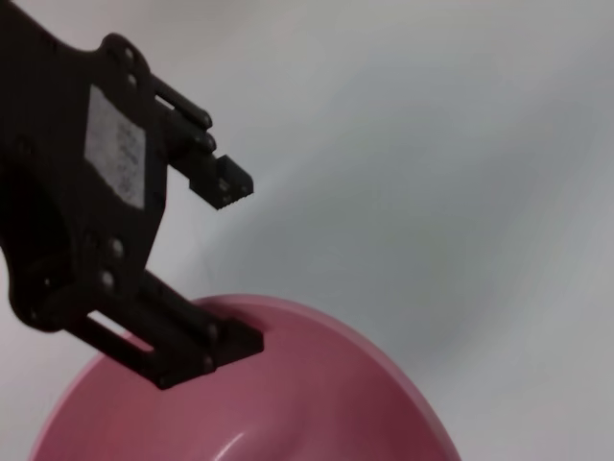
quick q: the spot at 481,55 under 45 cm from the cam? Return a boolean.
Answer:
True
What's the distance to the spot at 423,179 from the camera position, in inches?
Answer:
10.0 in
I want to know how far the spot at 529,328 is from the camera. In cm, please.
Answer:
23.6 cm
